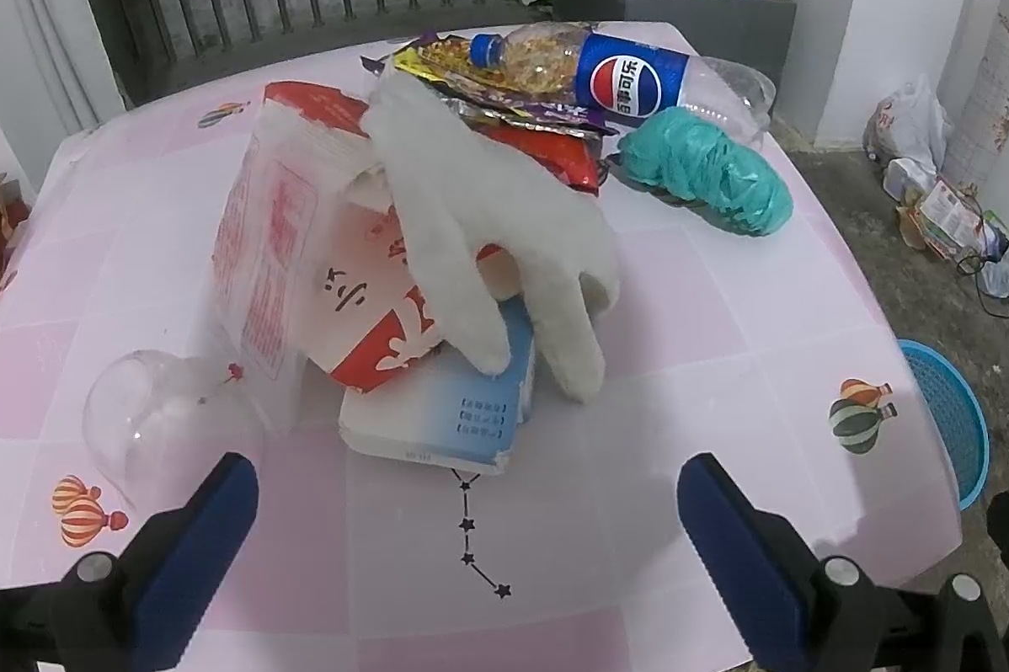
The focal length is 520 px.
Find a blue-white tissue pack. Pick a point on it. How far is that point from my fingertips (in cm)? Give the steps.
Where the fingertips would meet: pixel (461, 455), depth ≈ 13.1 cm
Blue-white tissue pack: pixel (445, 401), depth ≈ 19.9 cm
Forward = object depth - fingertip depth = 19.9 - 13.1 = 6.8 cm
Right of the fingertips ≈ -0.6 cm
Down from the fingertips ≈ -0.3 cm
Straight-line distance = √(forward² + right² + down²) = √(6.8² + (-0.6)² + (-0.3)²) = 6.8 cm
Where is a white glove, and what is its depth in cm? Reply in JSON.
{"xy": [504, 223], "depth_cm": 18.1}
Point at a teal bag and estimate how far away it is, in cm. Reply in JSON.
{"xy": [705, 168], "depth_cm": 27.9}
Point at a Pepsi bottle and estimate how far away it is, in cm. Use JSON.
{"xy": [621, 77], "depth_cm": 34.1}
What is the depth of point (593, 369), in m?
0.22
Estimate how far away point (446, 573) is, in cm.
18.8
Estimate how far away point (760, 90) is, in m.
0.31
